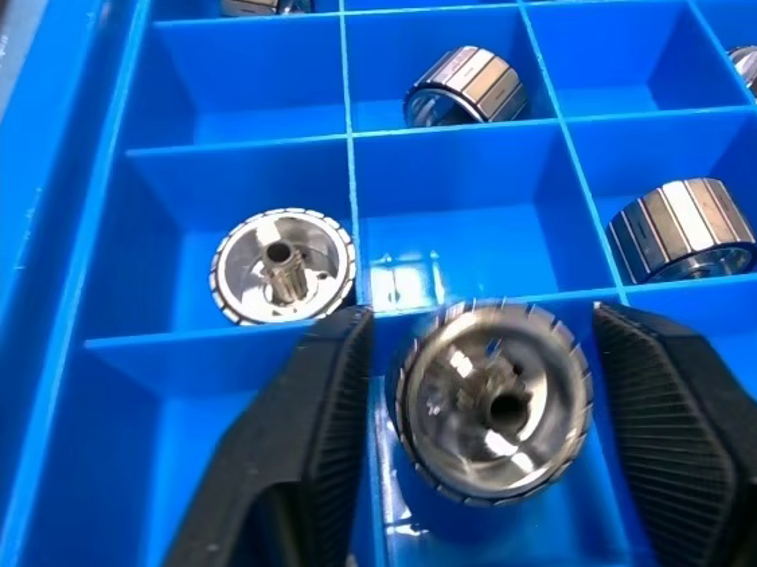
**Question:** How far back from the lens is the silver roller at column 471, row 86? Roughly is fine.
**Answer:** Around 15 cm

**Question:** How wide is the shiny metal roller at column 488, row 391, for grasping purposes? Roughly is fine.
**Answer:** Around 3 cm

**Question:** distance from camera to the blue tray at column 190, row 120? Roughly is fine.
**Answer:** Around 16 cm

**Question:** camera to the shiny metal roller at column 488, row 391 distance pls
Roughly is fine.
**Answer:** Around 9 cm

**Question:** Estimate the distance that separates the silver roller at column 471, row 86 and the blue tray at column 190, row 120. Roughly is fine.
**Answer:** Around 9 cm

